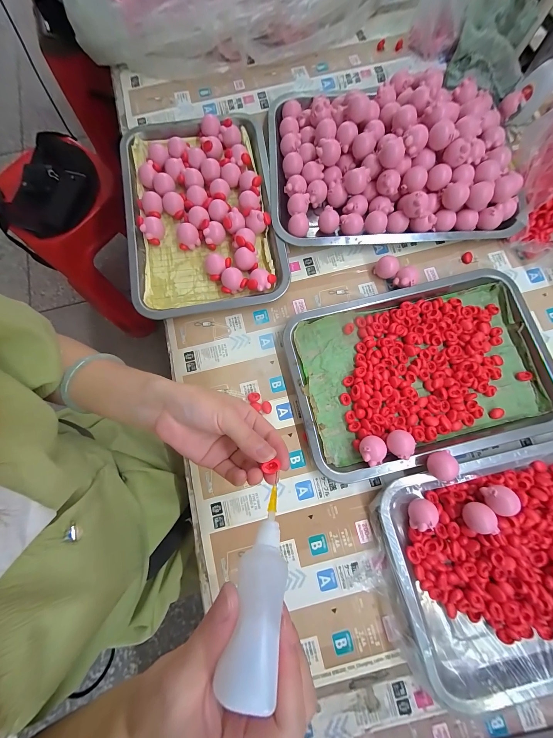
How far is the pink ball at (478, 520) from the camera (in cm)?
28.4
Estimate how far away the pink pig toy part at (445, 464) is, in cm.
29.1
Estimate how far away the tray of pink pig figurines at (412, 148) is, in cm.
35.4
